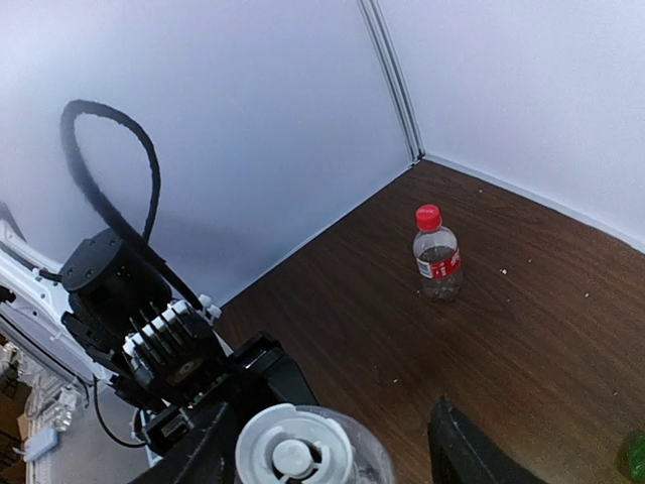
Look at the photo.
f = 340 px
Prompt: If a level laser beam moves upward across the image from its bottom, which of the white cap at (x=285, y=444) or the red-capped bottle at (x=435, y=247) does it cross first?
[a] the red-capped bottle
[b] the white cap
Response: [b] the white cap

Prompt: When resizing the outline of the red cap at (x=428, y=214) to match the red-capped bottle at (x=435, y=247), would a scale factor above 1 be an error?
[a] no
[b] yes
Response: [a] no

Prompt: A mislabeled point sits on the white cap at (x=285, y=444) although it was supposed to mark the red-capped bottle at (x=435, y=247). Is the mistake an offset to the right or left?
[a] left
[b] right
Response: [a] left

Prompt: For a viewer looking at a mirror reflection of this photo, which item sits on the right-hand side, the red-capped bottle at (x=435, y=247) or the white cap at (x=285, y=444)?
[a] the red-capped bottle
[b] the white cap
Response: [b] the white cap

Prompt: Would the red cap at (x=428, y=214) take up more of the picture if it were relocated to the white cap at (x=285, y=444)'s position?
[a] yes
[b] no
Response: [a] yes

Prompt: To fill a windowsill from end to end, which would you need a smaller number of, the red cap at (x=428, y=214) or the red-capped bottle at (x=435, y=247)?
[a] the red-capped bottle
[b] the red cap
Response: [a] the red-capped bottle

